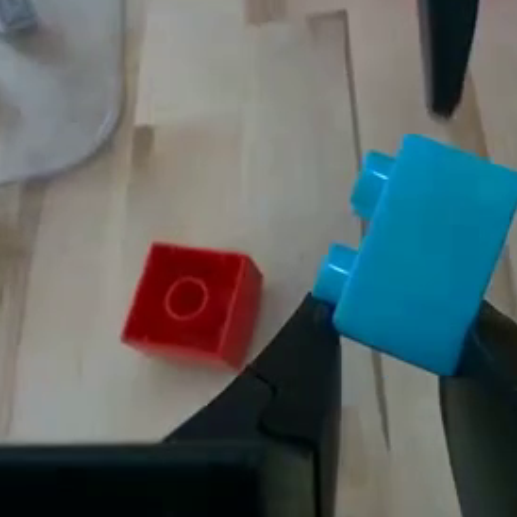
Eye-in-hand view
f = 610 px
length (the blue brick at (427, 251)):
3 centimetres
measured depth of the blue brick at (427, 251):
8 centimetres
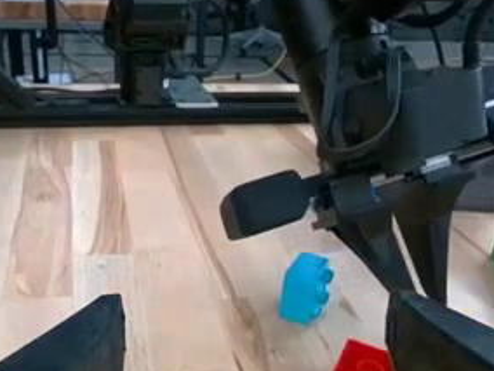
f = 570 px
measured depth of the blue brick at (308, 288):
34 centimetres
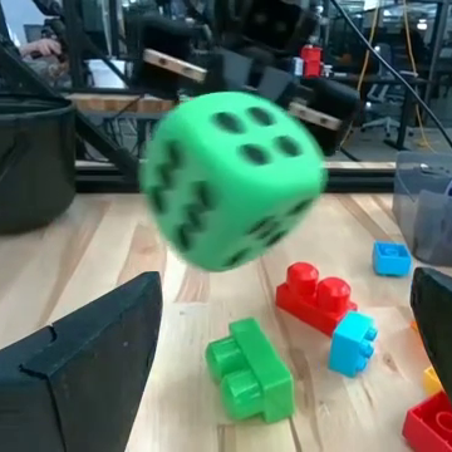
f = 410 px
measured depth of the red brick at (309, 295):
34 centimetres
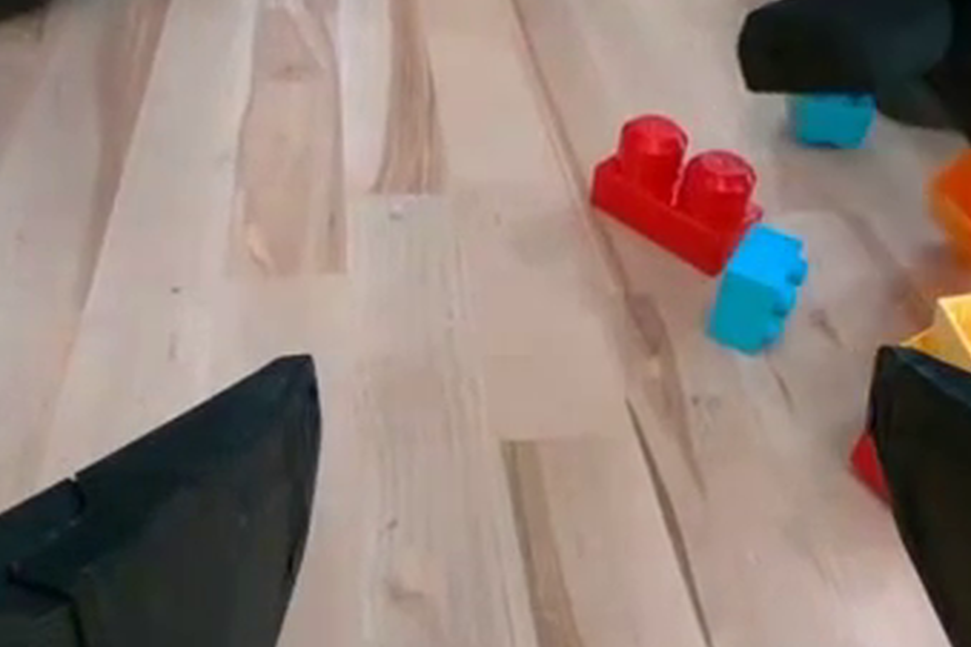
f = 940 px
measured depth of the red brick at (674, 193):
37 centimetres
